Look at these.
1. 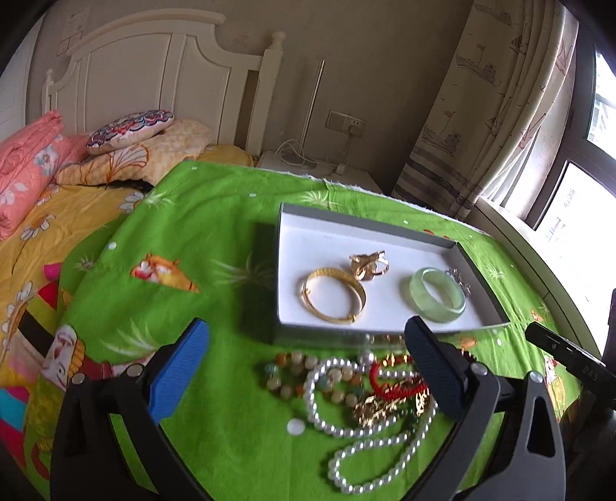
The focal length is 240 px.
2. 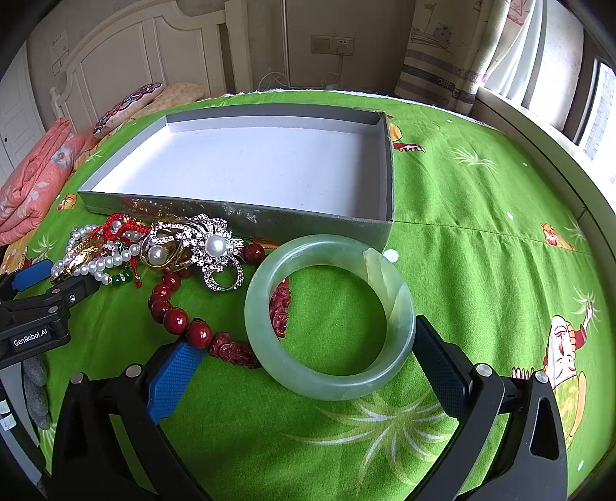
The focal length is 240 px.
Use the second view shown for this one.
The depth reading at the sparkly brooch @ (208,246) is 113mm.
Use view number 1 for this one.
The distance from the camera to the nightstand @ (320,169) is 926mm.
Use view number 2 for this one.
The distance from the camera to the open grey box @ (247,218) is 128mm.
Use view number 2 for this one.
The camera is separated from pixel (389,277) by 108mm.
